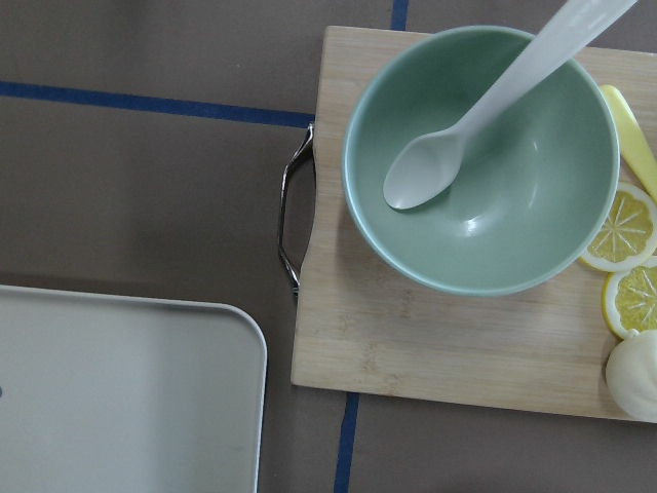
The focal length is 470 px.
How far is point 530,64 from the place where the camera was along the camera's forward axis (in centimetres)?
23.5

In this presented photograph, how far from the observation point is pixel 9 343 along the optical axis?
0.334 metres

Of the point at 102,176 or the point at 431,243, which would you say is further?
the point at 102,176

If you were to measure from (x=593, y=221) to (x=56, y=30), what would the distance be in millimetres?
361

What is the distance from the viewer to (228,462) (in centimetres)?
33.3

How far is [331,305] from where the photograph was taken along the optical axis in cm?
31.5

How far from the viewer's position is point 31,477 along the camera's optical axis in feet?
1.105

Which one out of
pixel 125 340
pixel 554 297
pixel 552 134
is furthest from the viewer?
pixel 125 340

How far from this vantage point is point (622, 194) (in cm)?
30.8

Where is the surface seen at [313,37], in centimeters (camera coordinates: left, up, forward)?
(1.1, 14.1, 32.2)

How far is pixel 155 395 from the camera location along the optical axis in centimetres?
33.3

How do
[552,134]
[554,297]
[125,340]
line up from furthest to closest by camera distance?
[125,340] → [554,297] → [552,134]

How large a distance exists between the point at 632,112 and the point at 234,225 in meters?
0.273

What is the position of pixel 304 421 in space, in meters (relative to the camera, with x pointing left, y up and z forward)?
(0.018, -0.123, 0.330)

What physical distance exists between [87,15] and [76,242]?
0.157m

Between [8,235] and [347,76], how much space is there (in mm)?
260

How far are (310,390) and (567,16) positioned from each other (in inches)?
10.43

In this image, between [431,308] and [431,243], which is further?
[431,308]

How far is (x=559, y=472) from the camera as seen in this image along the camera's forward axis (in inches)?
12.79

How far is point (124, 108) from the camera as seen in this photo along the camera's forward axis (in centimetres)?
32.7

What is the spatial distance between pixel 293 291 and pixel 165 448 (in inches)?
5.65

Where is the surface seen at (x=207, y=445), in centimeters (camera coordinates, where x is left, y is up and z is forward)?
(8.6, -14.1, 33.3)

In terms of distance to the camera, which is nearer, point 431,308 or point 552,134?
point 552,134
